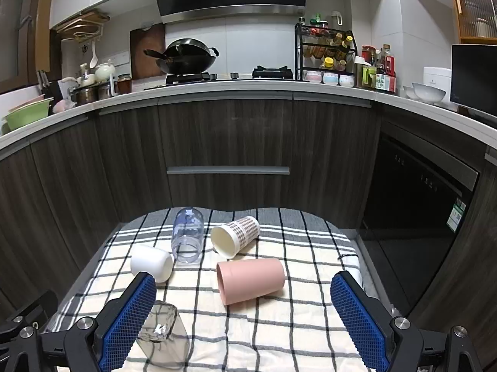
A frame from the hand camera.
(1) If a scanner swept across the photo starting from its right edge, which would it reach first, the patterned paper cup at 230,237 or the white cup at 153,261?
Solution: The patterned paper cup.
(2) After mirroring the image horizontally, which of the two has the larger x coordinate, the white cup at 153,261 or the patterned paper cup at 230,237?
Solution: The white cup.
